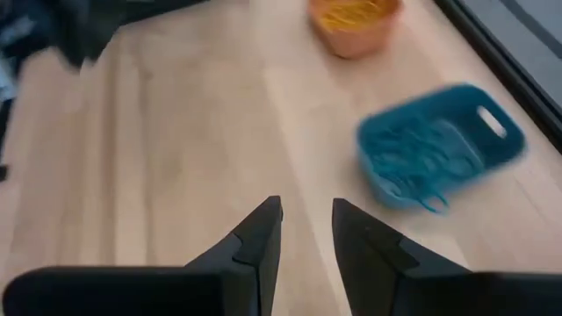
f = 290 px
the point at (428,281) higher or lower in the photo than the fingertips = Lower.
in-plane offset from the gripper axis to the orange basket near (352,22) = Right: 4 inches / up: 4 inches.
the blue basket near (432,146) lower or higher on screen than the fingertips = Higher.
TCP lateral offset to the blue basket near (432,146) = Right: 7 inches.
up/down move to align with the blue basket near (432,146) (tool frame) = Down: 2 inches.
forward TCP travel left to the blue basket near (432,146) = 9 inches.
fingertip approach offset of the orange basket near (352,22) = 15 inches.
